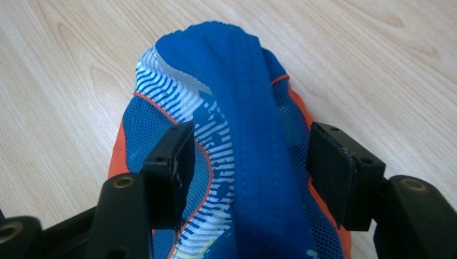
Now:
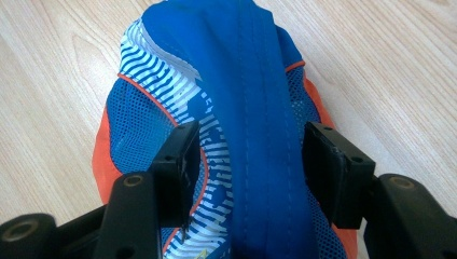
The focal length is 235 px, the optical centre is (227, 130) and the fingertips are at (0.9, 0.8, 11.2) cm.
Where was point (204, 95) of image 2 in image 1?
[206, 105]
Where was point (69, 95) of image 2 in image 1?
[86, 117]
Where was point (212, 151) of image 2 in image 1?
[215, 154]
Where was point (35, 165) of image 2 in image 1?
[53, 182]
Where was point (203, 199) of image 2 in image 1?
[209, 195]
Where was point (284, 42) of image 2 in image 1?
[270, 60]
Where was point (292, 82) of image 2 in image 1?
[279, 91]
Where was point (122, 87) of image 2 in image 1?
[137, 103]
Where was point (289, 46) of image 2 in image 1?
[275, 64]
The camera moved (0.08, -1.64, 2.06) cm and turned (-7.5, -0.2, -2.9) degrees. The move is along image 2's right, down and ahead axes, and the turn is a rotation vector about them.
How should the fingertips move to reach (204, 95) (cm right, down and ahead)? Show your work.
Match in image 1: (206, 105)
Lens distortion: small
Corrected for the turn = (206, 105) rotated by (7.5, 0.2, 2.9) degrees = (208, 72)
Parallax in y = 72 - 95 = -23 px
Pixels from centre = 72 - 130 = -58 px
Depth = (focal length * move down - pixels from centre * move ahead) / parallax = (235 * (-1.64) - (-58) * 2.06) / (-23) = (-385.4 - (-119.48)) / (-23) = -265.92 / (-23) = 11.6 cm
Right of the camera = (x - centre x) * depth / focal length = (204 - 227) * 11.6 / 235 = -1.1 cm
Down from the camera = (y - centre y) * depth / focal length = (95 - 130) * 11.6 / 235 = -1.7 cm
From the fingertips = (right, down, depth) - fingertips = (-1.1, -1.7, 11.6) - (0.9, 0.8, 11.2) = (-2.0, -2.5, 0.4) cm
Would closing now pinch that exact spot? no
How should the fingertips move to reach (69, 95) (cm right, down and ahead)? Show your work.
Match in image 1: (86, 117)
Lens distortion: small
Corrected for the turn = (86, 117) rotated by (7.5, 0.2, 2.9) degrees = (86, 79)
Parallax in x = 86 - 69 = 17 px
Pixels from centre = 86 - 227 = -141 px
Depth = (focal length * move right - pixels from centre * move ahead) / parallax = (235 * 0.08 - (-141) * 2.06) / 17 = (18.8 - (-290.46)) / 17 = 309.26 / 17 = 18.2 cm
Right of the camera: about -12.4 cm
Down from the camera: about -2.7 cm
From the fingertips = (right, down, depth) - fingertips = (-12.4, -2.7, 18.2) - (0.9, 0.8, 11.2) = (-13.3, -3.5, 7.0) cm
Would closing now pinch that exact spot? no
